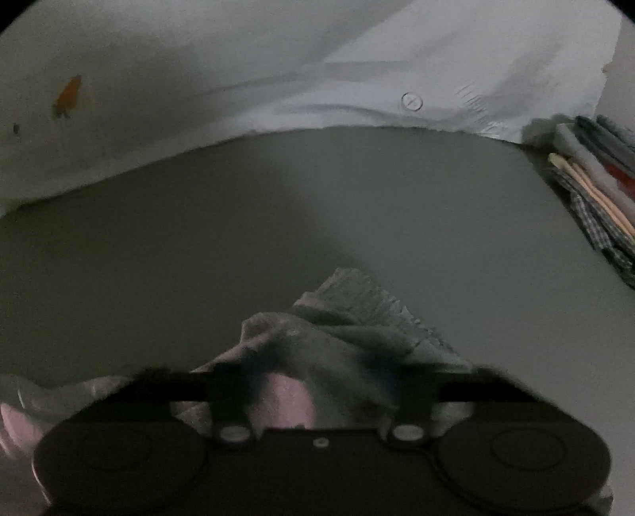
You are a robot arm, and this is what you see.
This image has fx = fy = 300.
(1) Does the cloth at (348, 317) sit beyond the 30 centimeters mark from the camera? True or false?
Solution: False
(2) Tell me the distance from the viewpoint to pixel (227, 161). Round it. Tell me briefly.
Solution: Roughly 31 centimeters from the viewpoint.
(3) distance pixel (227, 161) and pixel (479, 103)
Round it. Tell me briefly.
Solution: approx 33 centimeters
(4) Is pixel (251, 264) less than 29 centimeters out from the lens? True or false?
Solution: True
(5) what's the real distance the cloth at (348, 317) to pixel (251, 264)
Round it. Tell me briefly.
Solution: Somewhere around 9 centimeters.
